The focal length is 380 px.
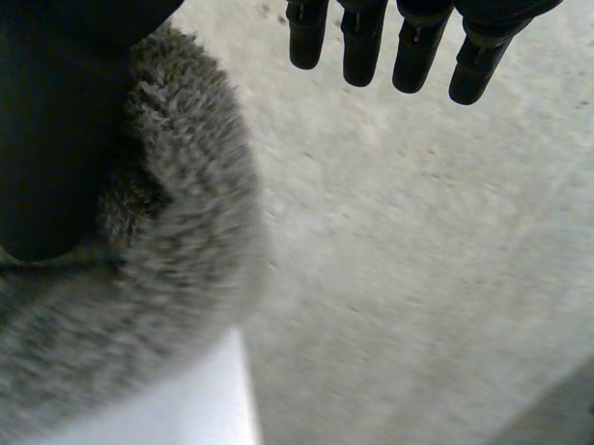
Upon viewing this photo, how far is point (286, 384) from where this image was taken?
0.678 meters

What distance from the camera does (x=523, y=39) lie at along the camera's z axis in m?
0.536

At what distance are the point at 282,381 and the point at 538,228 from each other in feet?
1.730

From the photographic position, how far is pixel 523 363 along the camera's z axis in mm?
808

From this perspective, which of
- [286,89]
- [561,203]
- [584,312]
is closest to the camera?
[286,89]

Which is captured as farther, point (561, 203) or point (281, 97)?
point (561, 203)

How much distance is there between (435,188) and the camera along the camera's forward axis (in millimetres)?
595

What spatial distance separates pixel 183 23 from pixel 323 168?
25.1 cm

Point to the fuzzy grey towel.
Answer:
[178, 282]

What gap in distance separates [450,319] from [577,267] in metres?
0.271

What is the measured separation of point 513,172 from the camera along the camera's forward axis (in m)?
0.618

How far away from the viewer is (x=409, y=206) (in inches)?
23.43

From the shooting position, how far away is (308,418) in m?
0.725

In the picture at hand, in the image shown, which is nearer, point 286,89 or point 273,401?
point 286,89

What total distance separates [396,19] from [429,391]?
0.687m

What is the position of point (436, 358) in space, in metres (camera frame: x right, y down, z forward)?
(0.270, 0.265, 0.744)

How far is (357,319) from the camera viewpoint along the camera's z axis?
2.159 ft

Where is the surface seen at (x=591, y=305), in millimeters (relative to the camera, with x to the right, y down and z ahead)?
(604, 170, 786)
